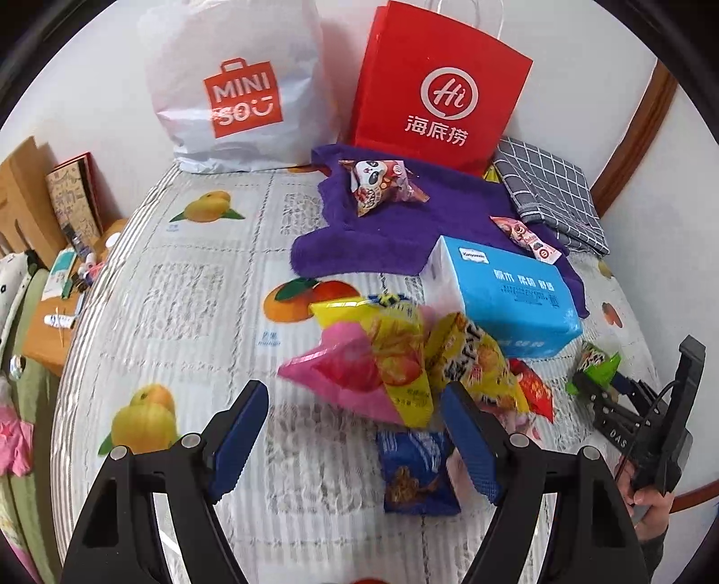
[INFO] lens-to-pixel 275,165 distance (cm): 33.7
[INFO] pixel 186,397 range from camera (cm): 16.2
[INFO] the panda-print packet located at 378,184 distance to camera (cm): 28.0
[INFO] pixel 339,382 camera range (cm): 16.2
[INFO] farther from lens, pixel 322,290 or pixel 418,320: pixel 322,290
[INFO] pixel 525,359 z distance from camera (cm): 23.5
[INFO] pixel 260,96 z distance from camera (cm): 23.9
